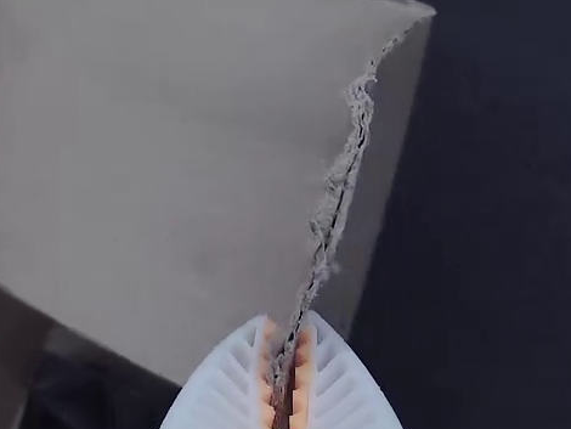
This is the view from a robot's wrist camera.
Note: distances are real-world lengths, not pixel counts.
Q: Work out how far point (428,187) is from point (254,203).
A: ~0.127 m
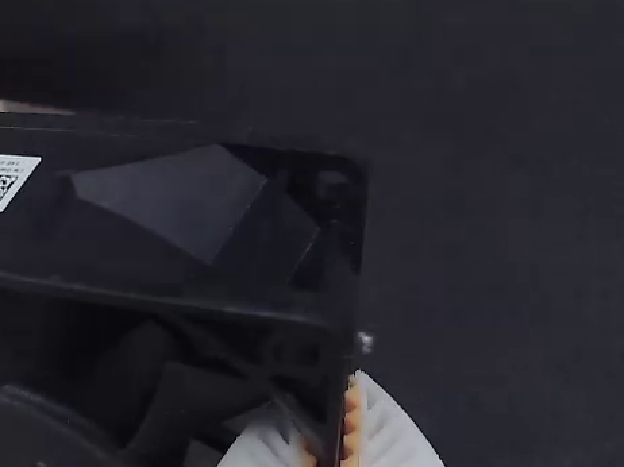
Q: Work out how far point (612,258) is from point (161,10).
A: ~0.244 m
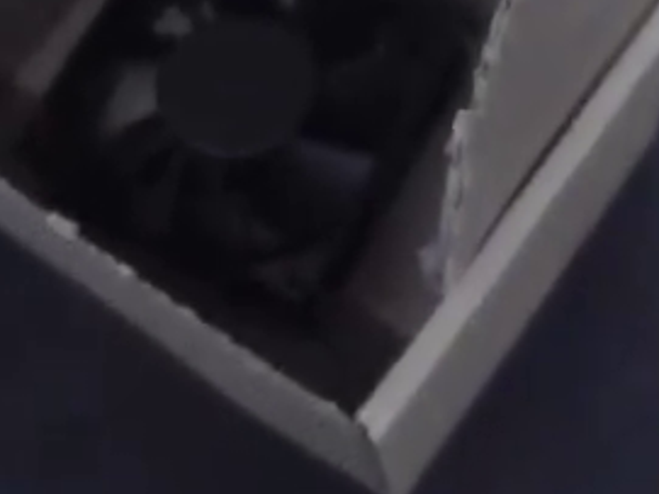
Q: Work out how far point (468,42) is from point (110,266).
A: ~0.126 m
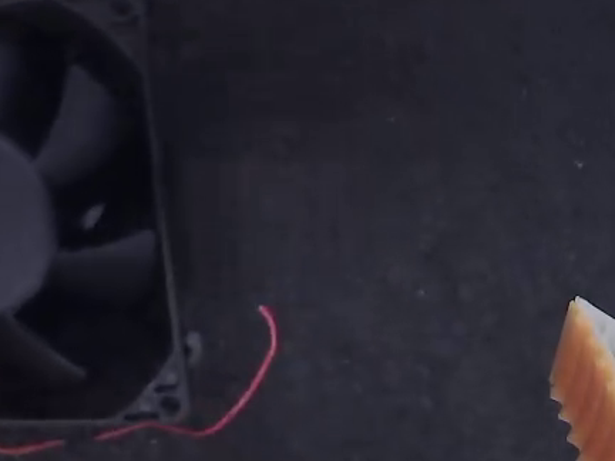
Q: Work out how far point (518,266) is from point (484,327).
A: ~0.018 m
